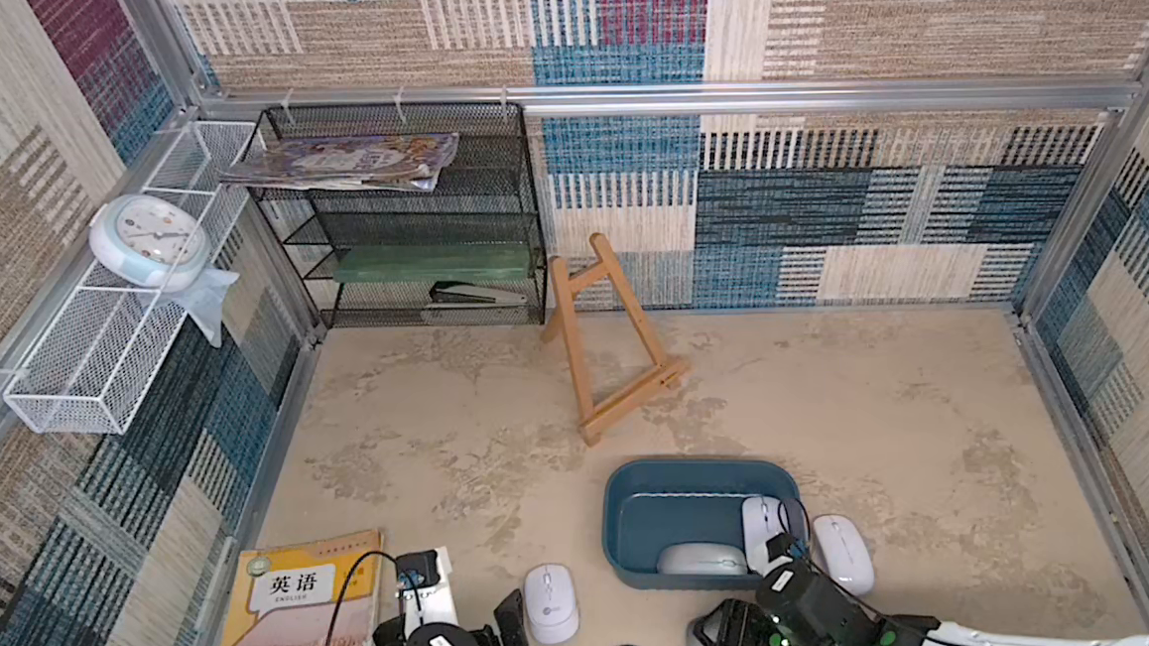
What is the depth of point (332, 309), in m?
1.129
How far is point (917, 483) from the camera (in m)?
1.026
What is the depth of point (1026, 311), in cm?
124.2
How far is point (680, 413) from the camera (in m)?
1.106
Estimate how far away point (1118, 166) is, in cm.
102.5
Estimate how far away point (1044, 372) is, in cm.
119.9
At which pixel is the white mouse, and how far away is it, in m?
(549, 586), 0.909 m
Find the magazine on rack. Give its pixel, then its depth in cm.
(320, 161), 88.9 cm
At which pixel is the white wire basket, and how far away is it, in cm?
(87, 373), 71.0 cm
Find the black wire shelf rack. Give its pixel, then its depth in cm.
(467, 251), 112.3 cm
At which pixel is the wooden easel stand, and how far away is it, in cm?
(593, 422), 103.1 cm
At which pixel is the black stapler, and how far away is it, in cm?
(448, 293), 111.6 cm
